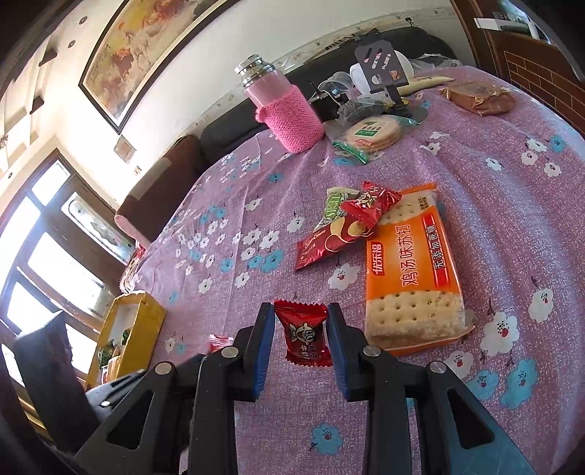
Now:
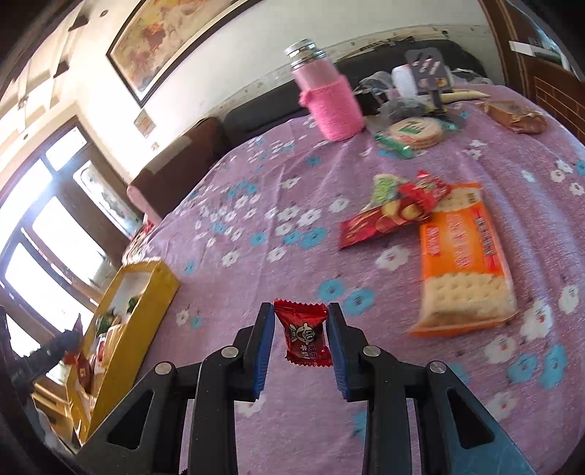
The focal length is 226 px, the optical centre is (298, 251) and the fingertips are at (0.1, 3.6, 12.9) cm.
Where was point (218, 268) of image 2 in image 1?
[195, 296]
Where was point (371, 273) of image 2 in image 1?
[323, 294]
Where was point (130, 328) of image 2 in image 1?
[126, 359]
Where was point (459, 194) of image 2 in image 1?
[409, 200]
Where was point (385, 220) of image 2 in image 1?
[333, 239]
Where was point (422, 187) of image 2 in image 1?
[363, 202]
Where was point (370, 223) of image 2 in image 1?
[320, 243]
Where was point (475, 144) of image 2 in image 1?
[435, 136]
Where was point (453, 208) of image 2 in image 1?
[402, 217]
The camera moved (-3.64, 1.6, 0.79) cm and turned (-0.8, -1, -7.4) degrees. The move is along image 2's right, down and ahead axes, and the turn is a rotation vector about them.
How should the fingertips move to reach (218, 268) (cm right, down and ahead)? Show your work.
Same point in image 1: (195, 296)
Lens distortion: too large to triangulate
Depth: about 25.9 cm
Right of the camera: about -9.6 cm
Down from the camera: about 2.0 cm
Offset = (right, down, depth) - fingertips = (-9.6, 2.0, 25.9) - (0.1, 3.6, 12.9) = (-9.7, -1.6, 13.0) cm
Between the fingers? no
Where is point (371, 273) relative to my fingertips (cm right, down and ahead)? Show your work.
Same point in image 1: (323, 294)
Lens distortion: small
With the camera's turn undone = (323, 294) rotated by (0.8, 1, 7.4) degrees = (321, 294)
Disparity in x = 321 - 371 = -50 px
Pixels from centre = 321 - 298 = 23 px
Depth = (focal length * move right - pixels from centre * move ahead) / disparity = (226 * (-3.64) - 23 * 0.79) / (-50) = (-822.64 - 18.17) / (-50) = -840.81 / (-50) = 16.8 cm
Right of the camera: about 5.7 cm
Down from the camera: about 1.7 cm
Offset = (right, down, depth) - fingertips = (5.7, 1.7, 16.8) - (0.1, 3.6, 12.9) = (5.6, -1.9, 3.9) cm
Between the fingers? no
